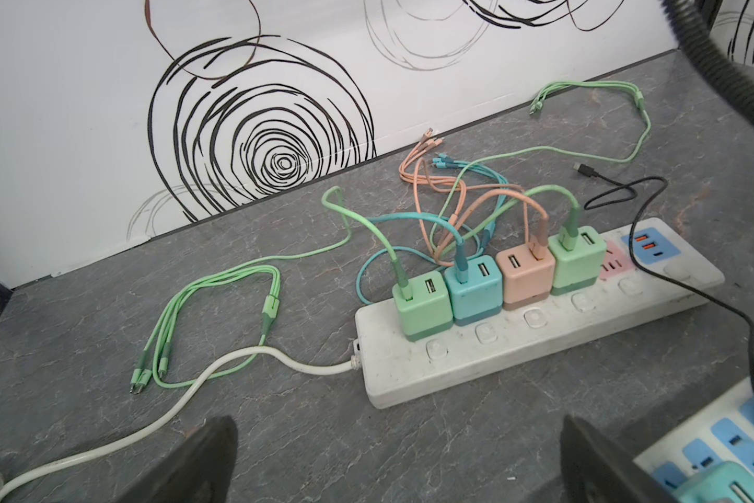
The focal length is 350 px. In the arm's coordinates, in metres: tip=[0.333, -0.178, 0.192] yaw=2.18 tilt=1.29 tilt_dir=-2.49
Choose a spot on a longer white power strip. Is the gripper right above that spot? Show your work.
Longer white power strip: pixel (496, 364)
Spot straight below the gripper: below the image
Error right in the image ~ 0.057 m
Error up in the image ~ 0.101 m
Image right, in the arm's axes = (cos(yaw), sin(yaw)) = (cos(2.18), sin(2.18)) = (-0.572, 0.820)
Image up, in the arm's axes = (-sin(yaw), cos(yaw)) = (-0.820, -0.572)
Move = error right * image right + error up * image up = 0.057 * (-0.572, 0.820) + 0.101 * (-0.820, -0.572) = (-0.115, -0.011) m
Target = tip + move = (0.333, -0.178) + (-0.115, -0.011) = (0.218, -0.189) m
Length of the move = sqrt((-0.115)**2 + (-0.011)**2) = 0.116 m
Lined up (within 0.02 m)? 0.116 >= 0.02, so no
